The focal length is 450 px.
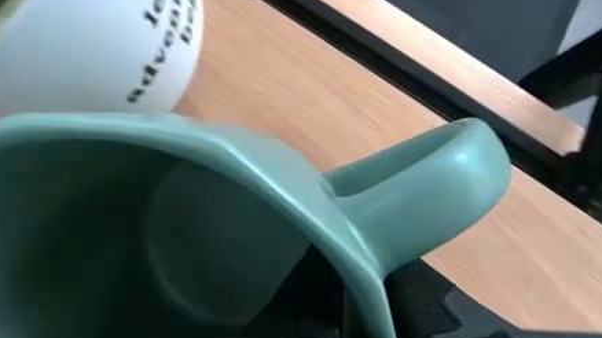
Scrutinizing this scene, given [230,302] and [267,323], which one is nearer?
[267,323]

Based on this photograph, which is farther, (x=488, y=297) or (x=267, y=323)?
(x=488, y=297)

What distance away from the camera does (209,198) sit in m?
0.122

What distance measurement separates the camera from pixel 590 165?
0.178 metres

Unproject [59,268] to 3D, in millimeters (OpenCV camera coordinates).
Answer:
(-57, 24, 106)

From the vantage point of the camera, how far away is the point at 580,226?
0.161m

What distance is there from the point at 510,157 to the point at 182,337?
15.3 centimetres

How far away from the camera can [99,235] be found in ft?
0.371

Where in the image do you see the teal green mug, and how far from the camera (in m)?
(70, 246), 0.106 m

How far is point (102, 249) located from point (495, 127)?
0.166 metres

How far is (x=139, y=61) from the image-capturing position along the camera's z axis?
125mm

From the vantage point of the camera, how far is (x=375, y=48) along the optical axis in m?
0.201

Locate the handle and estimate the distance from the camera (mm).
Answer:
(419, 184), 80 mm

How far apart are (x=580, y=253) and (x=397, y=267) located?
4.52 inches

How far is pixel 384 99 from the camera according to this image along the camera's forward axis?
0.554ft

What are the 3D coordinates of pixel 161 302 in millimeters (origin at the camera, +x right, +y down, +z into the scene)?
(-40, 38, 126)

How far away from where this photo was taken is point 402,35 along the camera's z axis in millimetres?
204

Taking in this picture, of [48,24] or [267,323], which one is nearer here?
[267,323]

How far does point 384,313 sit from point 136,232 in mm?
81
